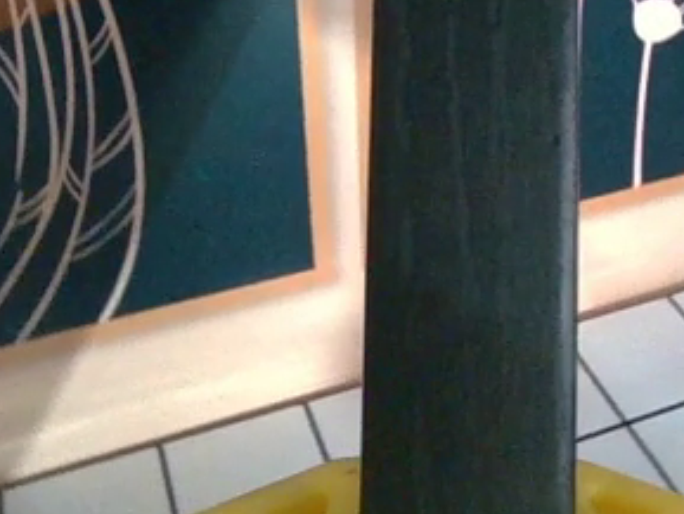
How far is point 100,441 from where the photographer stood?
0.63 m

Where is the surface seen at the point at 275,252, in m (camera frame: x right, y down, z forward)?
(-0.040, -0.004, 0.587)

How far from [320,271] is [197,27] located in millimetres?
189

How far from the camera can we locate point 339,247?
60.2 centimetres

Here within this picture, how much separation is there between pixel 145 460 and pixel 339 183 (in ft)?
0.74

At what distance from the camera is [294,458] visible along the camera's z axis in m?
0.63

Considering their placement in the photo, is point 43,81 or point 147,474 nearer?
point 43,81

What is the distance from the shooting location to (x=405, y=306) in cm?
6.7

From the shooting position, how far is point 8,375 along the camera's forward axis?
57.8 cm

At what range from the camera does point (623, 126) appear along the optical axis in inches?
24.38

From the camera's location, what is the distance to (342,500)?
8.4 centimetres

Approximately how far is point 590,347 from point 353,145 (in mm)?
262

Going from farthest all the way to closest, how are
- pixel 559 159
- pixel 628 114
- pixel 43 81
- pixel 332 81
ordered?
1. pixel 628 114
2. pixel 332 81
3. pixel 43 81
4. pixel 559 159

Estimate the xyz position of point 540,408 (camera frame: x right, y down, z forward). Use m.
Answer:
(0.014, 0.011, 0.066)

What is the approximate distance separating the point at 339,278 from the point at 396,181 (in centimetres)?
55.0

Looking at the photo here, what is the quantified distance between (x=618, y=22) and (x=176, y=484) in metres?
0.41

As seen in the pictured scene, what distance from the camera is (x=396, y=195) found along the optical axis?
67 mm

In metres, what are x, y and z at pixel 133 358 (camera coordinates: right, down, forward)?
(-0.127, 0.061, 0.601)

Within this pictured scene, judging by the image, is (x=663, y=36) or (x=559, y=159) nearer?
(x=559, y=159)

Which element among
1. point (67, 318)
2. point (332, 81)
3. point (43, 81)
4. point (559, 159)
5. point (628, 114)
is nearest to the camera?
point (559, 159)

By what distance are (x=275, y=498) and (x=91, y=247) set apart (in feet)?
1.57

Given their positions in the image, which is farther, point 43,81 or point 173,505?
point 173,505

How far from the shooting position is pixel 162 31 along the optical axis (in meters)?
0.48
